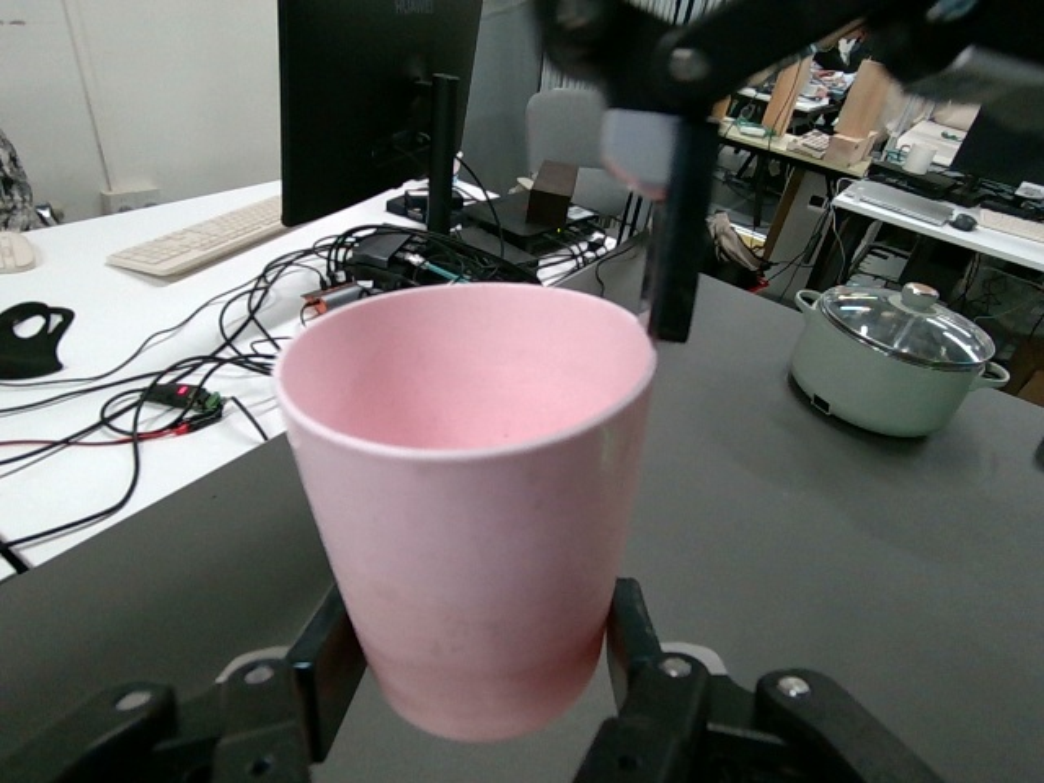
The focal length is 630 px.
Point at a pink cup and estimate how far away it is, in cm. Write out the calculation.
Location: (465, 420)
Endpoints: (408, 719), (478, 284)
Apparent size = sqrt((478 - 408)^2 + (719 - 284)^2) = 441 px
Real size ≈ 9.5 cm
Distance from the camera = focal length * real size / apparent size = 630 * 9.5 / 441 = 13.6 cm
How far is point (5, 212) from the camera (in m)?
1.235
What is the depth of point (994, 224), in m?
1.989
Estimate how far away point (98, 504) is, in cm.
62.0
